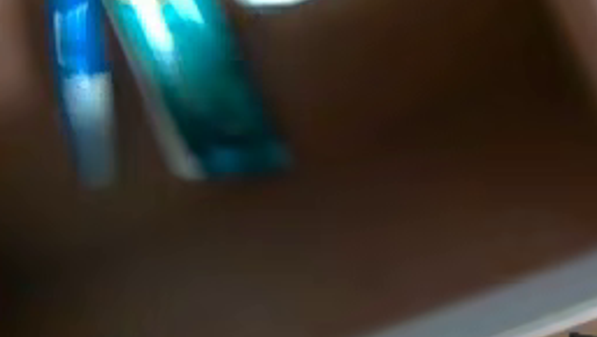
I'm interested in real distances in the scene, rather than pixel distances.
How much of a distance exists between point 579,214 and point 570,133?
2.8 centimetres

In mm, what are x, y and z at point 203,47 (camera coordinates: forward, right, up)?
(200, -25, 32)

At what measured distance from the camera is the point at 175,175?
23.6cm

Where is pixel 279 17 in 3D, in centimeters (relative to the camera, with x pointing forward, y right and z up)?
(20.6, -0.5, 4.2)

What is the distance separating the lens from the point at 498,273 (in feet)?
0.53

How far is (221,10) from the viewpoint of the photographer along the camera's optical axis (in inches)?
8.04

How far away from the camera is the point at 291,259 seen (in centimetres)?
20.2

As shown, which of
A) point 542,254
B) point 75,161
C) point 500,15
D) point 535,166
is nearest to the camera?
point 542,254

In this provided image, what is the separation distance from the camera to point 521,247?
0.16m

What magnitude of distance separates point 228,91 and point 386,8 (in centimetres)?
5.0

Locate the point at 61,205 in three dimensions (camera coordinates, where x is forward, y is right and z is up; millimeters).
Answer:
(245, -75, -11)

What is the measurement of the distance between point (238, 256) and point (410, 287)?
0.197 feet

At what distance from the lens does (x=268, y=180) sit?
0.23m

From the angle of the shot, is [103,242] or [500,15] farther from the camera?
[103,242]

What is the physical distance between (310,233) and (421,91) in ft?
0.17

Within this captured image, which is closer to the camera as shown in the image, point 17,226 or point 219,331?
point 219,331

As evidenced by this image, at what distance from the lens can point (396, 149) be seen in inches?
8.55

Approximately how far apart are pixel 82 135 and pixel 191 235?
4.5 cm

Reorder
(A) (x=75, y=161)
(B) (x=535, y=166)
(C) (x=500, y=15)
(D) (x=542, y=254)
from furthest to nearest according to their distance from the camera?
(A) (x=75, y=161) > (C) (x=500, y=15) > (B) (x=535, y=166) > (D) (x=542, y=254)

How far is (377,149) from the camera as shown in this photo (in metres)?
0.22

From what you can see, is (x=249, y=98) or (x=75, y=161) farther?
(x=75, y=161)

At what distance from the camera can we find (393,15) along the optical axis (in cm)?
20.5

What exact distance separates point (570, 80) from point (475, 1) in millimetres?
33
